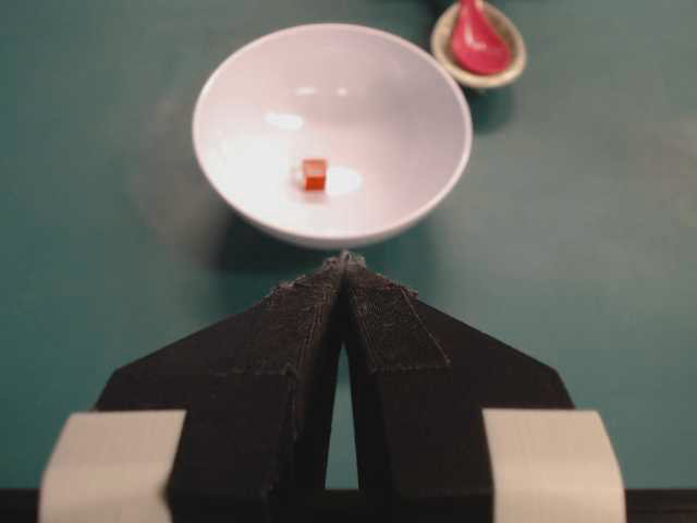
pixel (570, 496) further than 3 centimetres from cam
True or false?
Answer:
True
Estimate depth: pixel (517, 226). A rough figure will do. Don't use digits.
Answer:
Thirty-eight centimetres
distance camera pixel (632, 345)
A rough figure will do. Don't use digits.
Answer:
Thirty-four centimetres
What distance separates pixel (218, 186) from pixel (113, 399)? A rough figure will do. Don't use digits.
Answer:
Twenty-four centimetres
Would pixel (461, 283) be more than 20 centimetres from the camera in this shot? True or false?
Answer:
True
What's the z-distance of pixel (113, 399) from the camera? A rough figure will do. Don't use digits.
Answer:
Eight centimetres
